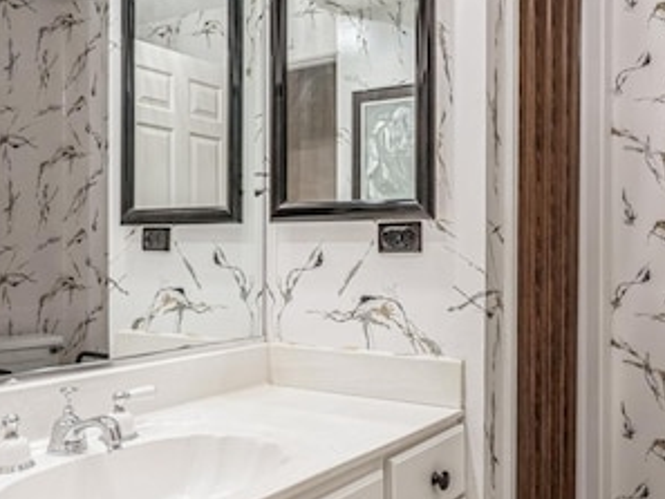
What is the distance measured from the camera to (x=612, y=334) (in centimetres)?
244

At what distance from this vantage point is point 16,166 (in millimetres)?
1451

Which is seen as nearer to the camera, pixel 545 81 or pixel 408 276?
pixel 408 276

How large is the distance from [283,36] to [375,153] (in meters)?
0.41

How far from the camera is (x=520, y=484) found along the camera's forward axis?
1968 mm

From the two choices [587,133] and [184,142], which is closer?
[184,142]

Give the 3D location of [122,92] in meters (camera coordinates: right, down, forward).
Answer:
(-0.46, -0.35, 1.67)

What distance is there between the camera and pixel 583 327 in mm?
2400

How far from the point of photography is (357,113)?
176 centimetres

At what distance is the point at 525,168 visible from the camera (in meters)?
1.97

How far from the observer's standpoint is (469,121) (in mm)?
1594

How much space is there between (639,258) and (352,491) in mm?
1584

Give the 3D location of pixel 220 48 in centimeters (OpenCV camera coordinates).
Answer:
(-28, -52, 191)

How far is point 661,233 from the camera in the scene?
2.34 m

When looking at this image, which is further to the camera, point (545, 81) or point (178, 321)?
point (545, 81)

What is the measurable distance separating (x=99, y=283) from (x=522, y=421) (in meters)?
1.16

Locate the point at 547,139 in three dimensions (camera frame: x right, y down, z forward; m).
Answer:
(0.64, -0.33, 2.11)

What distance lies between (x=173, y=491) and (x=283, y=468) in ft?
0.99

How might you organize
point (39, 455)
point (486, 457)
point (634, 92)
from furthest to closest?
point (634, 92)
point (486, 457)
point (39, 455)

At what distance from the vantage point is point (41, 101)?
150cm

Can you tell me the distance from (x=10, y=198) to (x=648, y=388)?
6.55 feet

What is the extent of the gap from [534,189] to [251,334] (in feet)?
2.88

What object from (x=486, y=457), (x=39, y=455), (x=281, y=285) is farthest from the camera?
(x=281, y=285)
